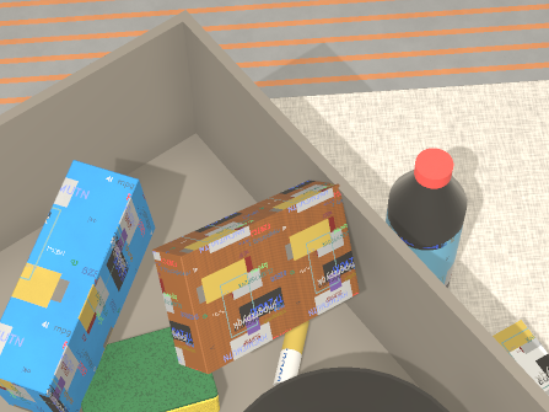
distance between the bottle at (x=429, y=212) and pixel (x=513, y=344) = 6.0 in
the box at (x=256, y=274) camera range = 35.4 in
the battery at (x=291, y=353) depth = 40.7 in
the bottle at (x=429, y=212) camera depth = 38.0 in
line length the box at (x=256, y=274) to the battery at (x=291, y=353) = 6.1 in
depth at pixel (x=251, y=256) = 35.2 in
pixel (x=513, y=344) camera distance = 40.5 in
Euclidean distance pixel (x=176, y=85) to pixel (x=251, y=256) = 10.4 in
